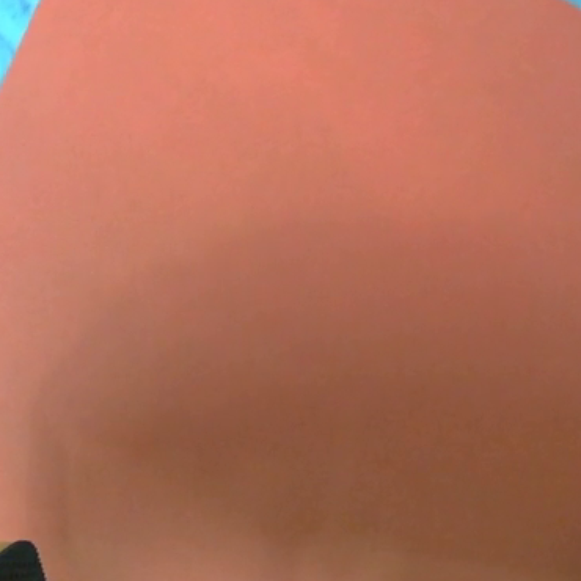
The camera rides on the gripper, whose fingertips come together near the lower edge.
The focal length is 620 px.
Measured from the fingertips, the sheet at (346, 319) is 3.8 cm away.
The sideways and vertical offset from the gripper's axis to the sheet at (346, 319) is 0.1 cm to the right and 3.4 cm up.
